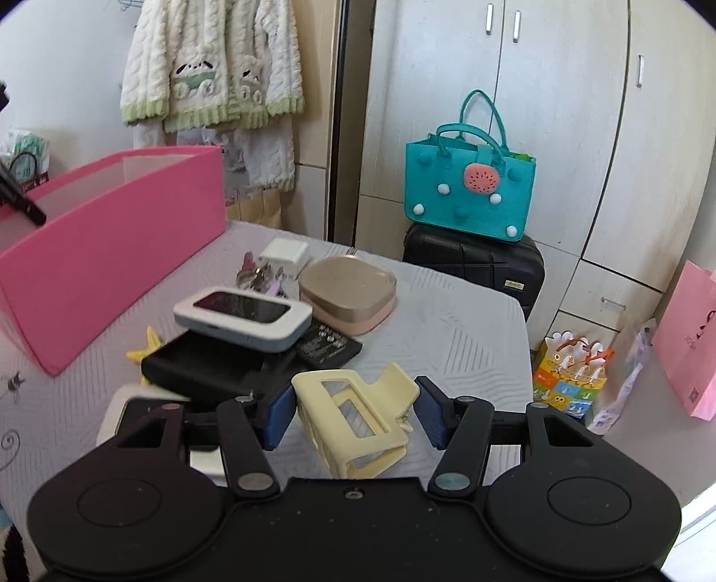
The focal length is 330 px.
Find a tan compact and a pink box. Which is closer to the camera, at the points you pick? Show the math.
Tan compact: at (347, 286), depth ~ 27.1 cm
Pink box: at (111, 251), depth ~ 22.3 cm
Depths: 22.3 < 27.1
Closer to the camera: pink box
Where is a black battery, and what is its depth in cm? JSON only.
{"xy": [331, 346], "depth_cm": 23.7}
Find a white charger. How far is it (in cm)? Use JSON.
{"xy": [284, 254], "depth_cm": 31.7}
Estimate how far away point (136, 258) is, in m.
0.255
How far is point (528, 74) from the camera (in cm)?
60.7
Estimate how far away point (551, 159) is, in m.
0.707
